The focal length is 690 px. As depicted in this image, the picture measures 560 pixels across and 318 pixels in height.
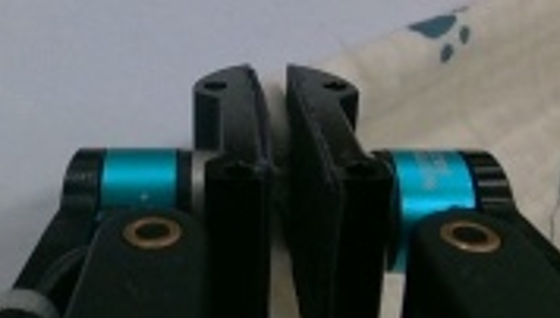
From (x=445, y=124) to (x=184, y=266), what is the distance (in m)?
0.100

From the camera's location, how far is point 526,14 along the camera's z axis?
0.507 ft

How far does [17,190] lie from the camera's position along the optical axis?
5.47 inches

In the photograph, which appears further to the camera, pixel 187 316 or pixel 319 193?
pixel 319 193

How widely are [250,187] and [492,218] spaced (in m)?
0.026

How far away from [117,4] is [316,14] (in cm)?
5.7

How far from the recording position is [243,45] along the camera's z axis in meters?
0.180

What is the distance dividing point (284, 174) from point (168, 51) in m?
0.083

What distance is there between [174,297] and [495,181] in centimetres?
4.1

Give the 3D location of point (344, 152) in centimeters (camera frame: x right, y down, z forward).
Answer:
(0.7, -0.1, 8.3)

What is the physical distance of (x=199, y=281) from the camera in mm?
63

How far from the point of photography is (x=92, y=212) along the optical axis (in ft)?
0.265

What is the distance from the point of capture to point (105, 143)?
0.497 ft

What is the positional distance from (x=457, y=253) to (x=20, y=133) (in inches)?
4.21

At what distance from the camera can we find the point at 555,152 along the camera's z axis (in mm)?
174

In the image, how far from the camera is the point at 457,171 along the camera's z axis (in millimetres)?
83

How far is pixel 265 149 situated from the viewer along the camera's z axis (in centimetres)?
8.6

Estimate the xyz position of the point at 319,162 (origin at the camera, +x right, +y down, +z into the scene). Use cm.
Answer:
(0.4, 0.0, 8.5)

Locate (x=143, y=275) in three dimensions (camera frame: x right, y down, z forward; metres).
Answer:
(-0.013, 0.011, 0.064)
